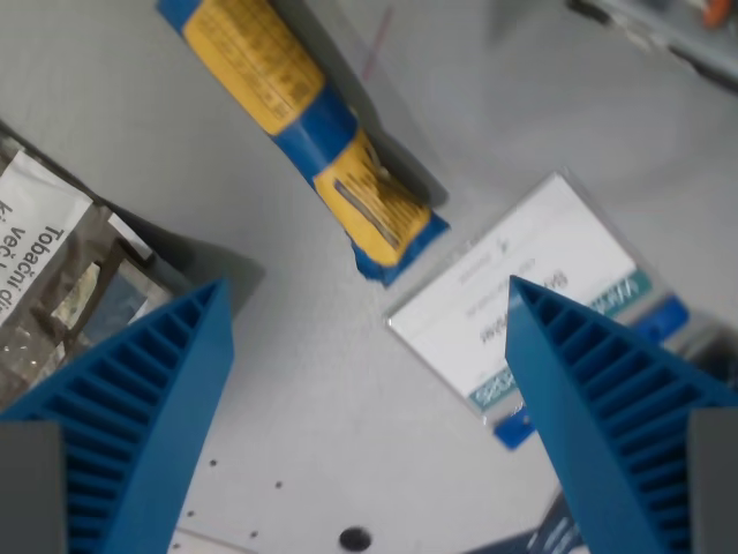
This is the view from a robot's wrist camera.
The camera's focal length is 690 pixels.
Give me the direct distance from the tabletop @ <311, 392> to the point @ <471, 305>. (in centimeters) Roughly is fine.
9 centimeters
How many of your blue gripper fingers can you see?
I can see two blue gripper fingers.
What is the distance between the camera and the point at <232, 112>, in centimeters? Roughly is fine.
29 centimeters
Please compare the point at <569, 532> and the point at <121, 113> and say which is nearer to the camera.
The point at <121, 113>
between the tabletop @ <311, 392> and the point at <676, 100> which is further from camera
The tabletop @ <311, 392>
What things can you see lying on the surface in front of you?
A yellow and blue wrapped item, a name badge, a tobacco pouch
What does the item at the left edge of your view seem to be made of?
It seems to be made of thin, shiny plastic.
